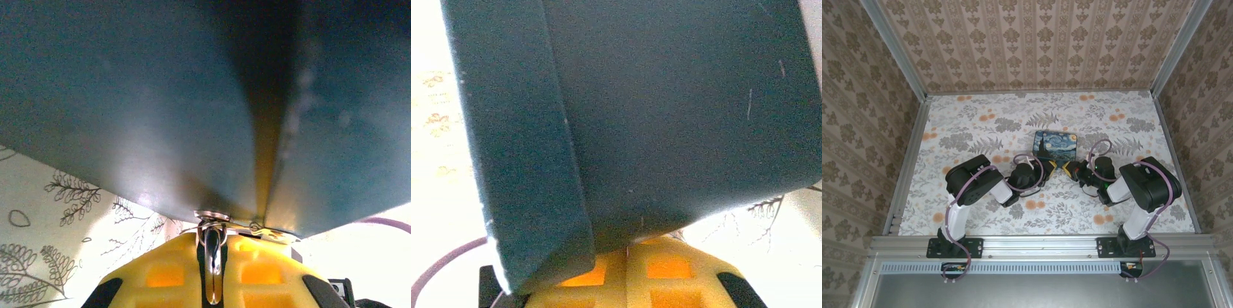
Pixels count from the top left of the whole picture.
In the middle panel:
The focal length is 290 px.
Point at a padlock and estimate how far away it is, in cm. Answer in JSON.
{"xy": [680, 86], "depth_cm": 6.1}
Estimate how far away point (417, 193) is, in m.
0.702
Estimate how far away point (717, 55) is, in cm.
6.3
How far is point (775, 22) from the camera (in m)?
0.066
